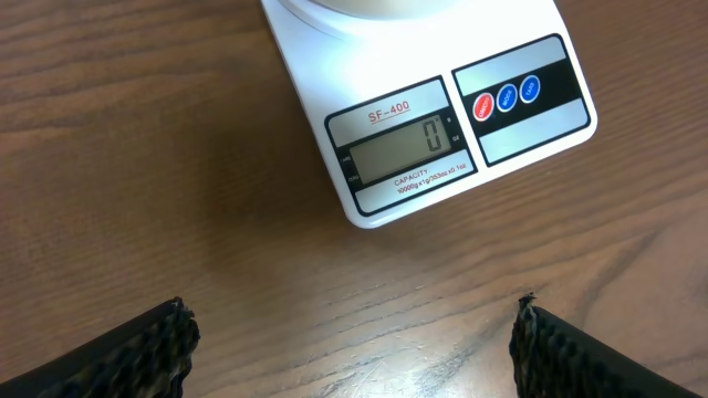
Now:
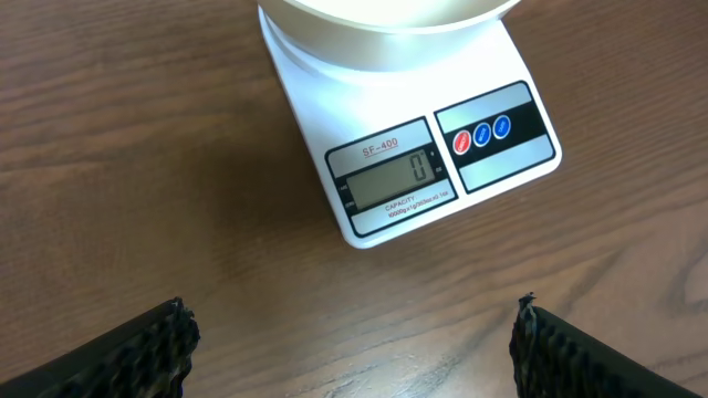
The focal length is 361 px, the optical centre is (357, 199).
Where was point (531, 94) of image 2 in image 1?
[566, 50]
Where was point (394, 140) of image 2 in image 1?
[405, 104]
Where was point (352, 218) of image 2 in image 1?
[356, 194]
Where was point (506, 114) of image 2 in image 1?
[535, 74]
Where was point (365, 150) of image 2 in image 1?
[372, 115]
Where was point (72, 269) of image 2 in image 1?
[40, 250]
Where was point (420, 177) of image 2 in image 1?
[435, 147]
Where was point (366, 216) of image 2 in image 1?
[372, 191]
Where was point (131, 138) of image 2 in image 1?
[101, 101]
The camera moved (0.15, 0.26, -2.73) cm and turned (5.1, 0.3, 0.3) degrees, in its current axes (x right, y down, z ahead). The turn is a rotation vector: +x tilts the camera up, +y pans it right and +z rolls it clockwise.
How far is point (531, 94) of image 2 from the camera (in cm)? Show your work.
In image 1: (566, 50)
Lens distortion: small
With the camera's turn undone = (566, 50) rotated by (-5.1, -0.3, -0.3) degrees = (556, 86)
Disparity in x = 556 - 531 = 25 px
Pixels from centre = 556 - 357 = 199 px
Depth = (focal length * move right - pixels from centre * move ahead) / disparity = (361 * 0.15 - 199 * (-2.73)) / 25 = (54.15 - (-543.27)) / 25 = 597.42 / 25 = 23.9 cm
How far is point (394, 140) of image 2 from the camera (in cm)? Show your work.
In image 1: (405, 104)
Lens distortion: small
With the camera's turn undone = (405, 104) rotated by (-5.1, -0.3, -0.3) degrees = (402, 137)
Disparity in x = 402 - 394 = 8 px, too small to triangulate
Estimated depth ≈ 21.8 cm
